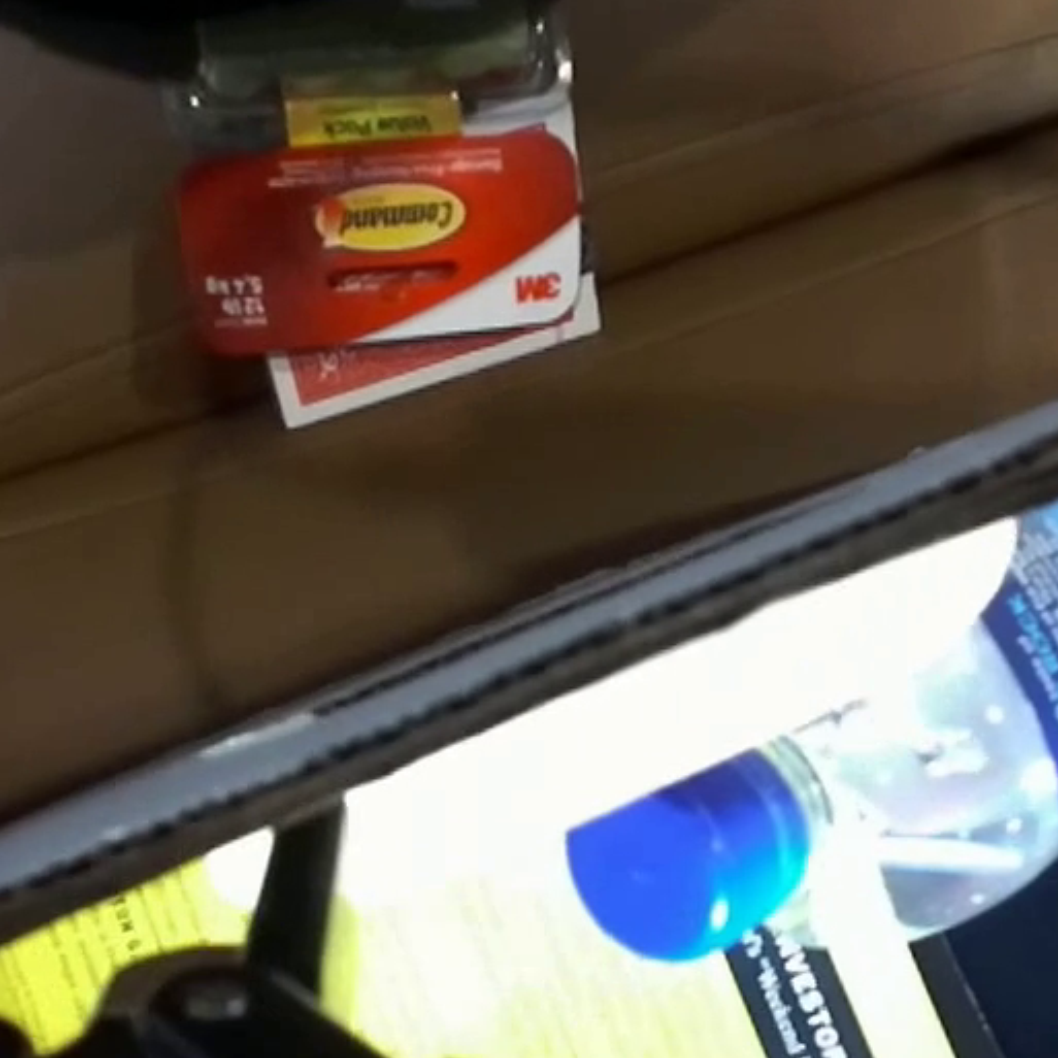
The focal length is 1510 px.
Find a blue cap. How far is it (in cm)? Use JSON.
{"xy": [696, 854], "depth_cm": 19.9}
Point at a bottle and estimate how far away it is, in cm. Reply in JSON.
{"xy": [974, 770], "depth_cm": 22.3}
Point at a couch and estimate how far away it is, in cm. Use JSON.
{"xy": [726, 440], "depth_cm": 41.4}
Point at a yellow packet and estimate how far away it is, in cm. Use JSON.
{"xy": [500, 1017], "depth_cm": 30.7}
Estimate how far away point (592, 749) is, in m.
0.181
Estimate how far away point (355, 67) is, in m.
0.360
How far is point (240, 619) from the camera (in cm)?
39.4
